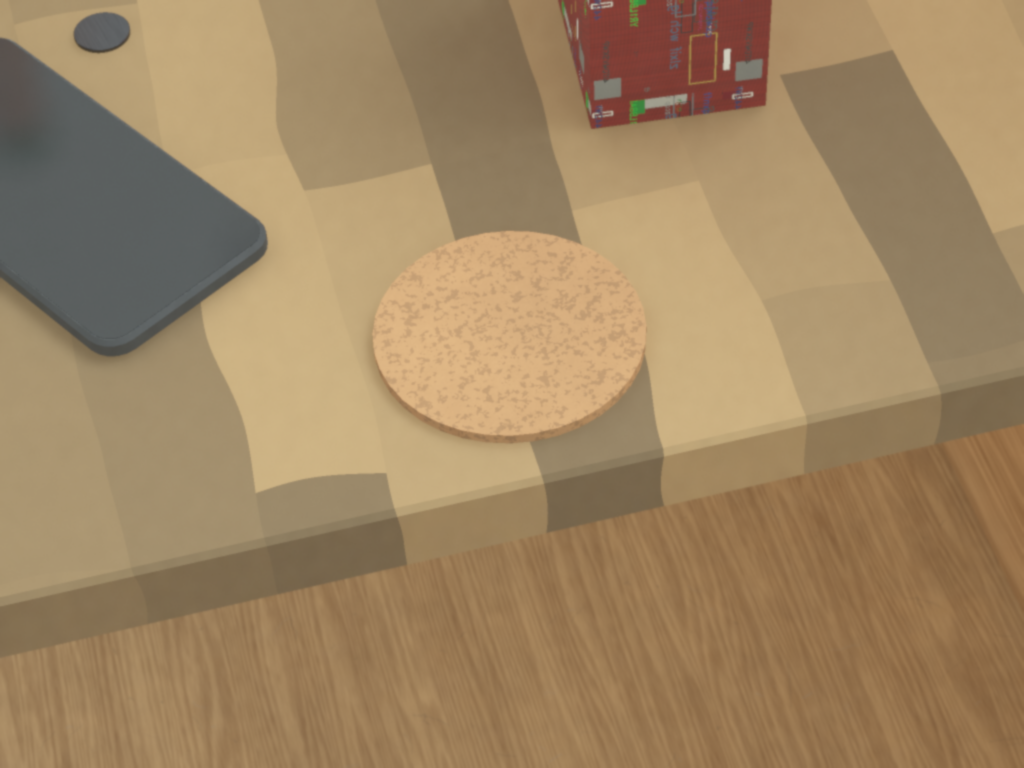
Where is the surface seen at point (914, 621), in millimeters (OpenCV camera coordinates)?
(270, 160, 1686)

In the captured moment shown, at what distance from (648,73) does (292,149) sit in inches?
5.11

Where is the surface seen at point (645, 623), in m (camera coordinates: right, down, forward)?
(0.090, 0.162, 1.693)

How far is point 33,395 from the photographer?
0.825 meters

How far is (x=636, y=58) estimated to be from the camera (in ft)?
2.870

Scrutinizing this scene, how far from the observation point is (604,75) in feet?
2.882

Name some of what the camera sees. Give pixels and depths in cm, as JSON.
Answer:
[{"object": "coaster", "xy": [509, 337], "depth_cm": 82.9}]

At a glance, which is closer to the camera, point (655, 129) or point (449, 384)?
point (449, 384)

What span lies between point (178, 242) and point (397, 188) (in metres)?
0.080

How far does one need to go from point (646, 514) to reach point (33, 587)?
1.008 meters

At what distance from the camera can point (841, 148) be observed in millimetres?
887

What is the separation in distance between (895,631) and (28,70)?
923mm

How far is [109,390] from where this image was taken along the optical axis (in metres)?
0.826

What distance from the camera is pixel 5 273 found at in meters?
0.853

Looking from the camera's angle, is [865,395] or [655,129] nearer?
[865,395]

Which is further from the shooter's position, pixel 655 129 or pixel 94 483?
pixel 655 129

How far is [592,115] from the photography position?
0.892 m

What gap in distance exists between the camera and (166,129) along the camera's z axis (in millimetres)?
906
